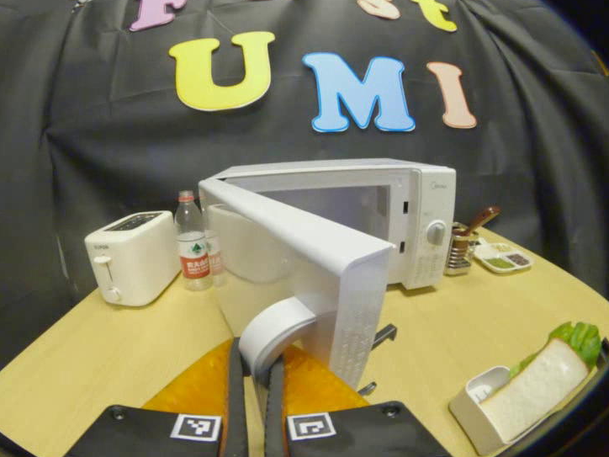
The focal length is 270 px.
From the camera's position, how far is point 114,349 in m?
0.345

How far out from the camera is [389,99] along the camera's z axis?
31.58 inches

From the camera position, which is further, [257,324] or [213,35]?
[213,35]

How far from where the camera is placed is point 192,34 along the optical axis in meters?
0.643

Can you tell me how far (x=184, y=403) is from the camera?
74mm

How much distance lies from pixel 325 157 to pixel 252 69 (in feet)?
1.331

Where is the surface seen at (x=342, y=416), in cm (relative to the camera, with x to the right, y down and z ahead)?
(1.7, 7.3, 7.1)

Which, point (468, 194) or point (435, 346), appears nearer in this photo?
point (435, 346)

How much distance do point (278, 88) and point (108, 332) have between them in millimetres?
881

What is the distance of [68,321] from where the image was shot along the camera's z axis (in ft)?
1.266

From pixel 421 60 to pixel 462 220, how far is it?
71.7cm

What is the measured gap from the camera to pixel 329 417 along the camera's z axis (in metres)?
0.071

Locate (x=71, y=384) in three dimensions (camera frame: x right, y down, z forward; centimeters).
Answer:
(-34.6, 29.3, 22.9)

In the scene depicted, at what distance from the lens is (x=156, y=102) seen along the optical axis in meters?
0.667

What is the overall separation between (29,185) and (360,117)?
1.140m

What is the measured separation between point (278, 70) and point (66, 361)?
103.4 centimetres

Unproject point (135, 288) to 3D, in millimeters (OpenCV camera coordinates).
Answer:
(-351, 150, 476)

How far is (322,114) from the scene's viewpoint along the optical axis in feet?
2.591

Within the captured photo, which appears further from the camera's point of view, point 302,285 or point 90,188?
point 90,188

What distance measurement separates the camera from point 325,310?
0.120m

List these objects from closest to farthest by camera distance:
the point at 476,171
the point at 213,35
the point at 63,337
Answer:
the point at 63,337 < the point at 213,35 < the point at 476,171

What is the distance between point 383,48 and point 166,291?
1148 mm

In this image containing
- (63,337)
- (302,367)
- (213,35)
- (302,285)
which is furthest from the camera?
(213,35)
